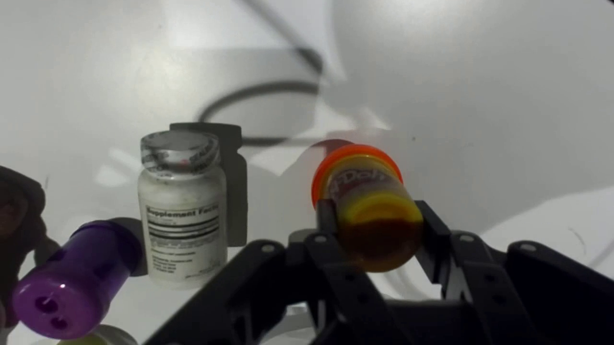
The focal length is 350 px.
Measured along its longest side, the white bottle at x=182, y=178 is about 9 cm.
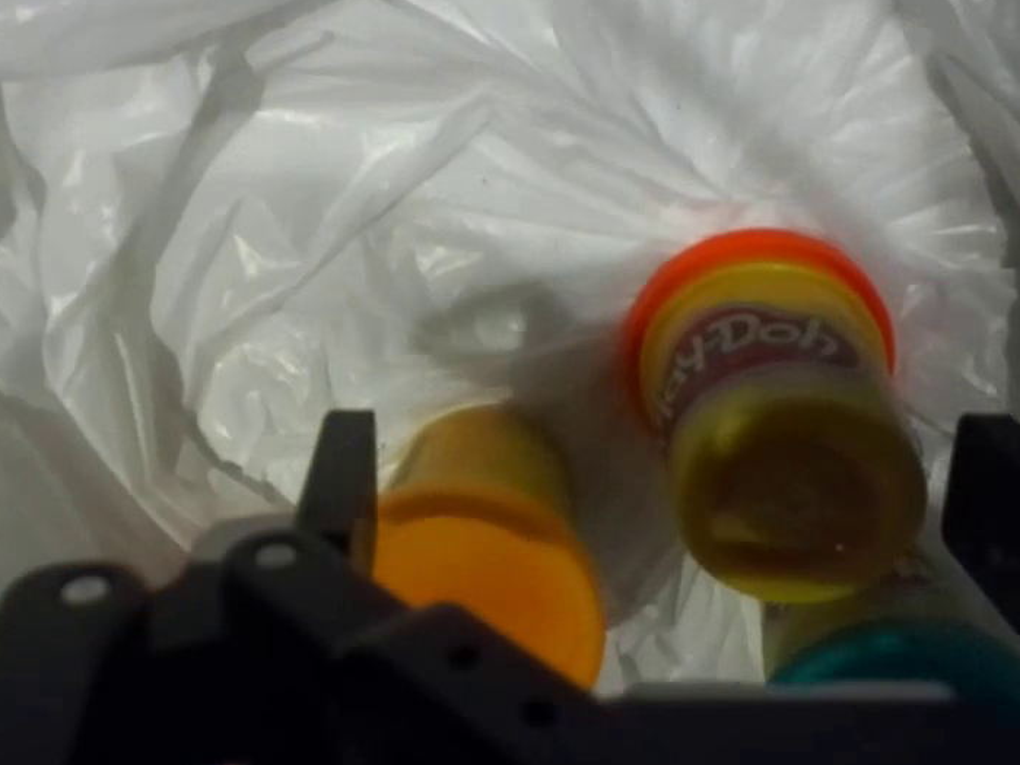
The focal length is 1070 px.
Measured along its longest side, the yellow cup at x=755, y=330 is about 7 cm.
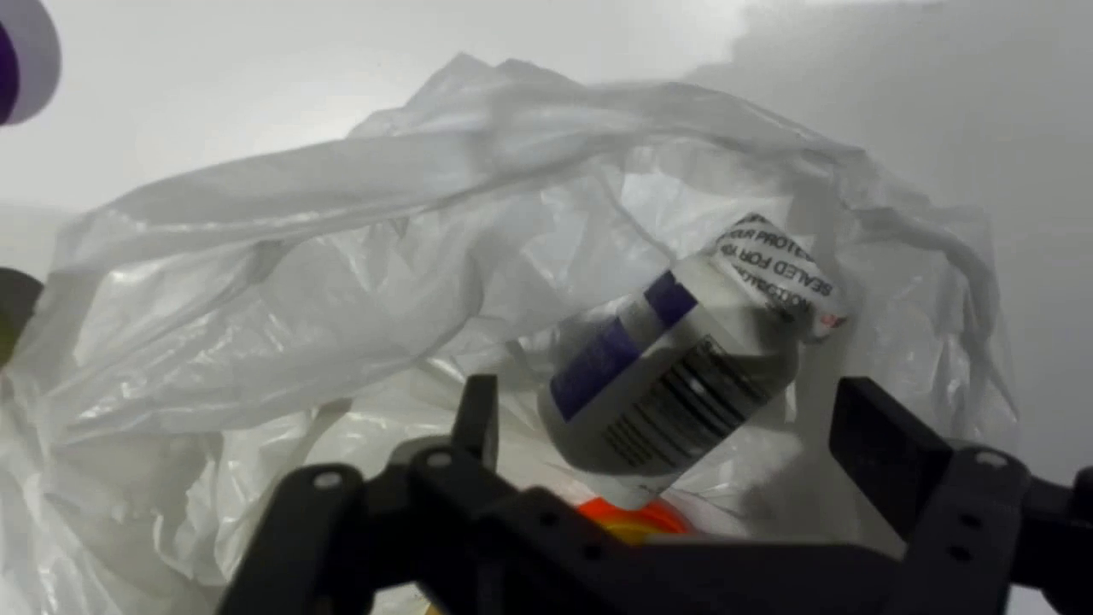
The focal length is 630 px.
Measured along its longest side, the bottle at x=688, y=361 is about 8 cm.
